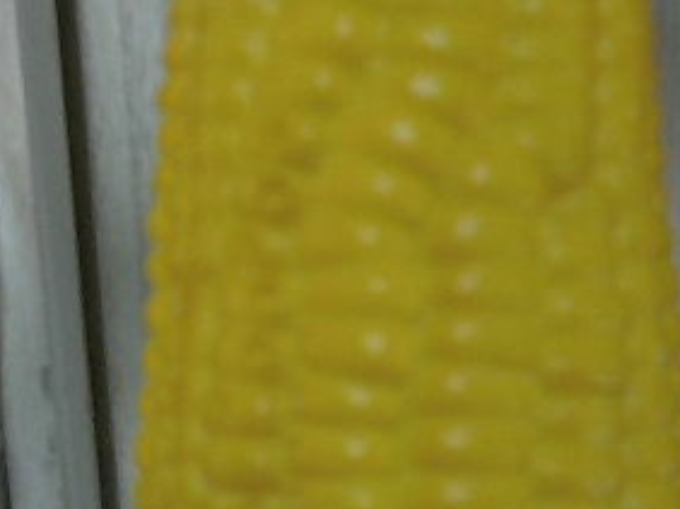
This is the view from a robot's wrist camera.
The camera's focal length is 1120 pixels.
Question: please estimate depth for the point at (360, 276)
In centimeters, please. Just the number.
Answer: 9.2

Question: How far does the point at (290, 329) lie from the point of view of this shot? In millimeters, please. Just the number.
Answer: 93

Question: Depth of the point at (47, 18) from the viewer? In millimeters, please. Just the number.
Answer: 183

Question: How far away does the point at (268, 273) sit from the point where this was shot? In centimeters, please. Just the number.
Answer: 9.4

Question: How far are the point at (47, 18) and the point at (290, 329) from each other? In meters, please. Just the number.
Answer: 0.110

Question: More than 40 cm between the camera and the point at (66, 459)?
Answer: no

